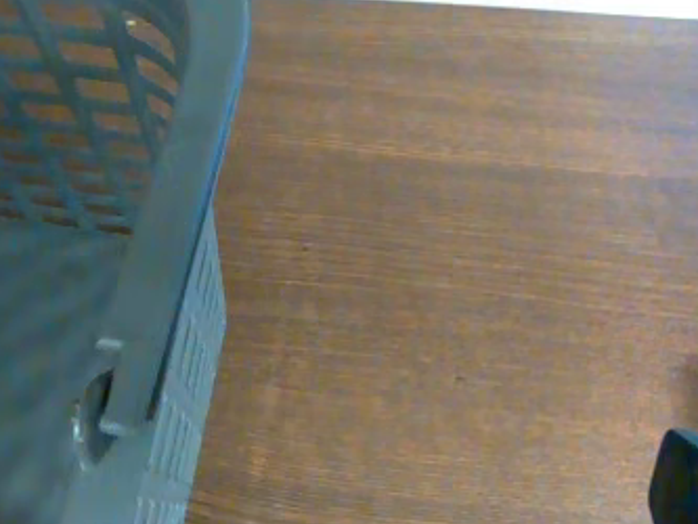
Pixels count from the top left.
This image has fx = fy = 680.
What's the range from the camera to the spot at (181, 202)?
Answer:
17.5 cm.
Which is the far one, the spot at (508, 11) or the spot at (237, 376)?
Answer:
The spot at (508, 11).
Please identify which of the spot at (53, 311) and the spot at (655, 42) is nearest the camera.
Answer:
The spot at (53, 311).
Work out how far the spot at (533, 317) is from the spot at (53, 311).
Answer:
30.9 cm.
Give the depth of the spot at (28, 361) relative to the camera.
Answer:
40.8 cm.
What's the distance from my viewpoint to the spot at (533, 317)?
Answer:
45.8 cm.
